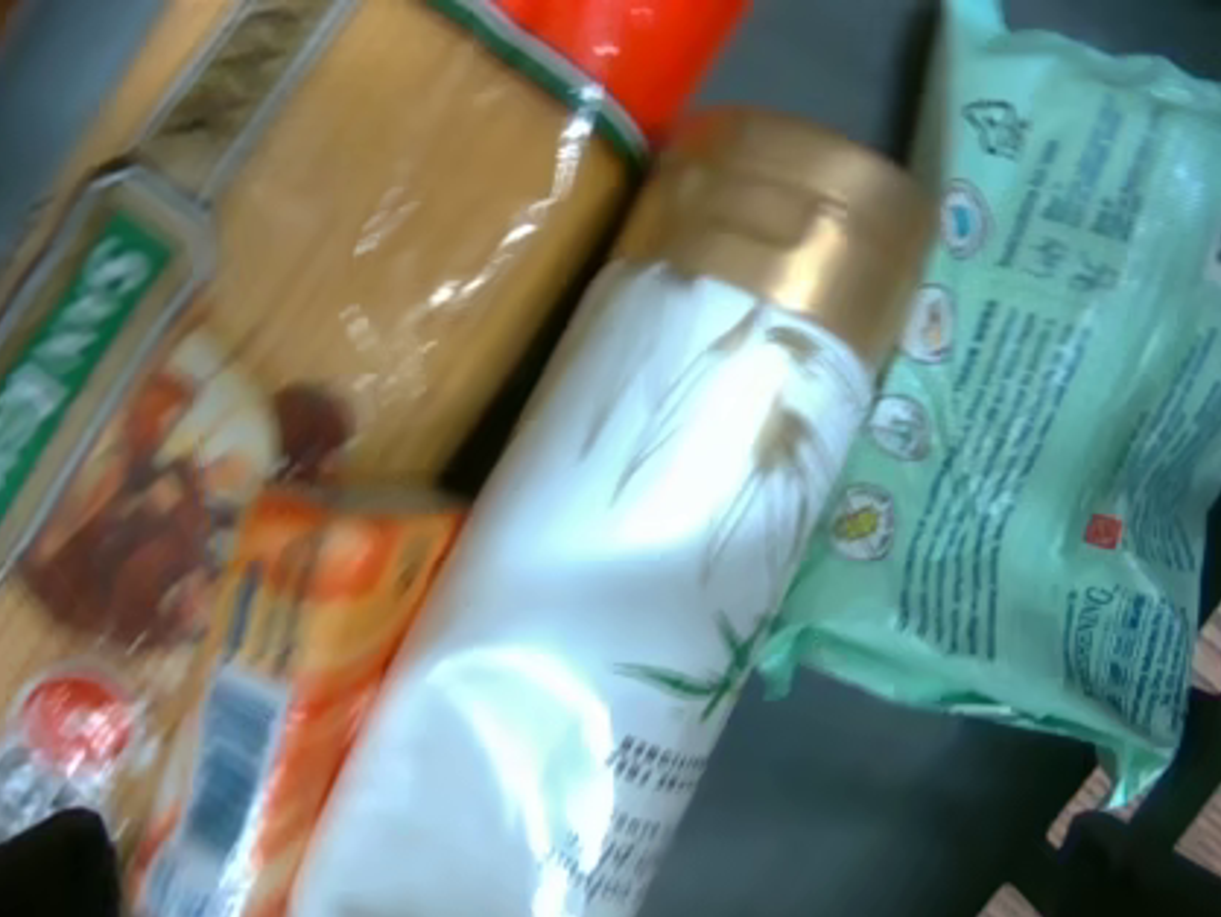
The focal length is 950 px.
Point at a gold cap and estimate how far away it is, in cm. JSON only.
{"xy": [795, 229], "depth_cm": 13.3}
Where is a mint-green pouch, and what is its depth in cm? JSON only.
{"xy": [1093, 384], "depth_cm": 15.2}
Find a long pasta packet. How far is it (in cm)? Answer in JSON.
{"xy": [191, 413], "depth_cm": 15.6}
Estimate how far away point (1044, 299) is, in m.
0.152
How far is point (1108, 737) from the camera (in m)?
0.152
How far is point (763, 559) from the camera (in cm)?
13.5
